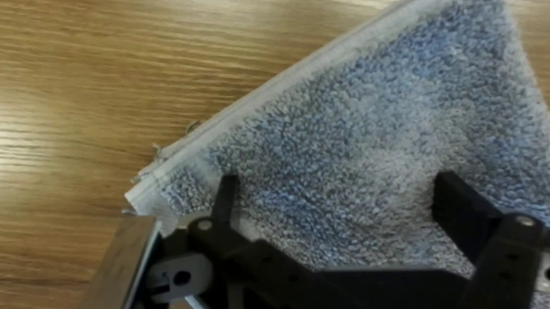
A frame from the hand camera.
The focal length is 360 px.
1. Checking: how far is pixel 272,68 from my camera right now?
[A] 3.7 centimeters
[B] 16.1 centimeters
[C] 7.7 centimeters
B
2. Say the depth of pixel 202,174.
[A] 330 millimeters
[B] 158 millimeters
B
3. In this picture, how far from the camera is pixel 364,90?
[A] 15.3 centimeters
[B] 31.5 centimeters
A
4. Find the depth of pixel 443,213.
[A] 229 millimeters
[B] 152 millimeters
B
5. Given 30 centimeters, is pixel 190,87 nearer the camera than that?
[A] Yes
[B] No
A
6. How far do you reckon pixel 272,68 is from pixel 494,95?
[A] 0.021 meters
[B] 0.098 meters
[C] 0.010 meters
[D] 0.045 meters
B
